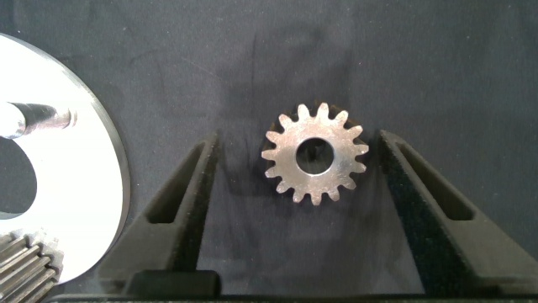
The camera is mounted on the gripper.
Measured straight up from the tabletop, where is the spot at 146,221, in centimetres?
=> Approximately 6.2 centimetres
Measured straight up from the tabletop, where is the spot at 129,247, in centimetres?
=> Approximately 7.0 centimetres
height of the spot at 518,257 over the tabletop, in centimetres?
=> Approximately 6.8 centimetres
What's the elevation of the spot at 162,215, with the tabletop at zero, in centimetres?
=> Approximately 5.5 centimetres
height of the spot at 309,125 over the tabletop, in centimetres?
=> Approximately 1.6 centimetres
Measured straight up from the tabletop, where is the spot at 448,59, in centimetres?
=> Approximately 0.0 centimetres
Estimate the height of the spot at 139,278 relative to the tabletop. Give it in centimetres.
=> Approximately 7.9 centimetres
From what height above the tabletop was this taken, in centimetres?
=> Approximately 12.9 centimetres
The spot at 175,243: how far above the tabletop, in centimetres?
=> Approximately 6.8 centimetres
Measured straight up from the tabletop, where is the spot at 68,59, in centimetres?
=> Approximately 0.0 centimetres
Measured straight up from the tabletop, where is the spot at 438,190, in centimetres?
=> Approximately 4.2 centimetres
